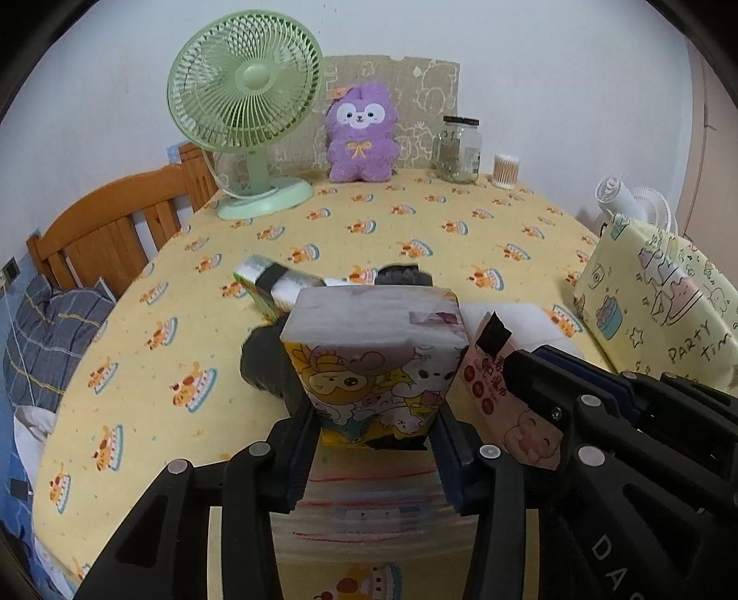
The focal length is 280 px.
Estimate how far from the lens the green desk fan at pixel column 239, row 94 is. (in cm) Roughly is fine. 23 centimeters or so.
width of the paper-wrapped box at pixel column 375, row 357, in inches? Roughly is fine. I'd put it at 2 inches.
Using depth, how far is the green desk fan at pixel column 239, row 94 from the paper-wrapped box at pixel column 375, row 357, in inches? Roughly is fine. It's about 14 inches.
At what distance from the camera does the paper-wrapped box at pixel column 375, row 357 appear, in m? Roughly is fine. 0.07 meters from the camera.
